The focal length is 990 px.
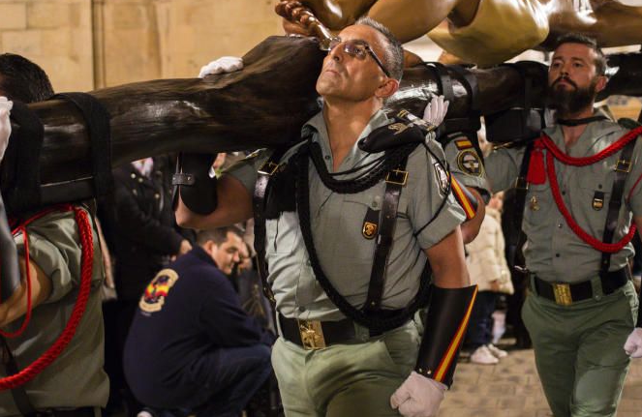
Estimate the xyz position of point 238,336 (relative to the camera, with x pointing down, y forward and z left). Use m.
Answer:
(0.80, 6.28, 0.52)

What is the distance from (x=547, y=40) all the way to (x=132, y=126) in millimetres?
2814

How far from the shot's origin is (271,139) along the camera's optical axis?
10.9ft

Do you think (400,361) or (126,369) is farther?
(126,369)

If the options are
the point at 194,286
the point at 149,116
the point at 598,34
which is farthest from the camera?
the point at 194,286

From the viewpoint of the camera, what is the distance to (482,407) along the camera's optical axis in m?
7.04

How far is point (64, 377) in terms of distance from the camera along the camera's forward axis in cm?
283

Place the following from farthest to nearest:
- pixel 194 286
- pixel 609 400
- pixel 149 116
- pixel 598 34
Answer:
pixel 194 286 → pixel 598 34 → pixel 609 400 → pixel 149 116

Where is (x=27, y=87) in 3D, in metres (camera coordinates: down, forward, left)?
(-0.36, 2.92, 0.86)

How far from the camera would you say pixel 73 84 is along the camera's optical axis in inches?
383

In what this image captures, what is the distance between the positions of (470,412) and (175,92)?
14.9 feet

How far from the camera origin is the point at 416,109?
384 centimetres

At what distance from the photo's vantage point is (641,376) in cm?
775

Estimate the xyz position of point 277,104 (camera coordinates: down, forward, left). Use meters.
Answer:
(-0.35, 3.31, 0.15)

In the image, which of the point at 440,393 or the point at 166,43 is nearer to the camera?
the point at 440,393

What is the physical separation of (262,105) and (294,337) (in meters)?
0.77

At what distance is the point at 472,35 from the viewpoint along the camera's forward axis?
14.3 feet

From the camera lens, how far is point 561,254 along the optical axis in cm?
449

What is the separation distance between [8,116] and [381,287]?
4.15ft

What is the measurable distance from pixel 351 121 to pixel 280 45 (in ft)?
1.18

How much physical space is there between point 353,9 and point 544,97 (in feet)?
4.06

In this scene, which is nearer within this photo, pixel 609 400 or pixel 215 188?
pixel 215 188

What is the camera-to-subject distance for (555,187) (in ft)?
14.9
